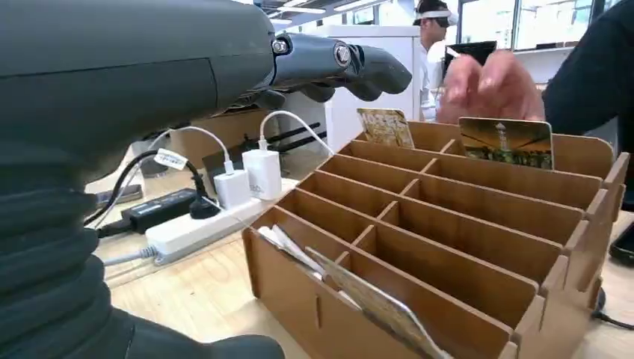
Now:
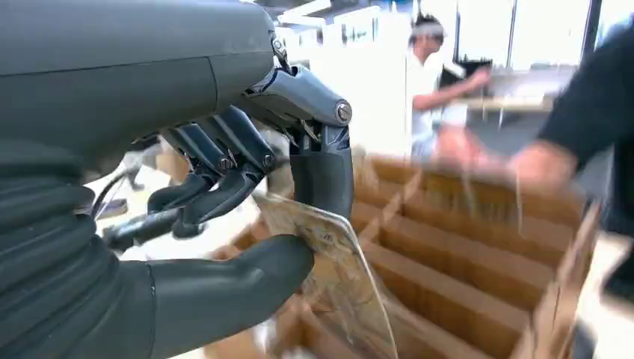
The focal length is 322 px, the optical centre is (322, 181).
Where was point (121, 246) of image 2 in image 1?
[140, 227]
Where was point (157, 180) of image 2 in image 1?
[175, 162]
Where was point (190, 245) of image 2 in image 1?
[209, 223]
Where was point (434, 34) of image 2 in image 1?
[438, 16]
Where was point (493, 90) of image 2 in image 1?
hidden
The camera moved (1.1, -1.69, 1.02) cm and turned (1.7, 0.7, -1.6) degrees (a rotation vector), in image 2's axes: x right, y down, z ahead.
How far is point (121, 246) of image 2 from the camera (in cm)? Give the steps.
Match in image 1: (140, 227)
Lens distortion: small
With the camera's turn undone = (140, 227) rotated by (-1.7, -0.7, 1.6) degrees = (133, 232)
Parallax in y = 232 − 246 = -14 px
Pixels from centre = 232 − 181 = 51 px
Depth = (focal length × move down − pixels from centre × move ahead) / parallax = (322 × (-1.69) − 51 × 1.02) / (-14) = (-544.18 − 52.02) / (-14) = -596.2 / (-14) = 42.6 cm
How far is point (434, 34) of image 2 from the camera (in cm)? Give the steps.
Match in image 1: (438, 16)
Lens distortion: small
With the camera's turn undone = (438, 16) rotated by (-1.7, -0.7, 1.6) degrees = (436, 32)
Parallax in x = 436 − 434 = 2 px, too small to triangulate
Estimated depth ≈ 197.2 cm
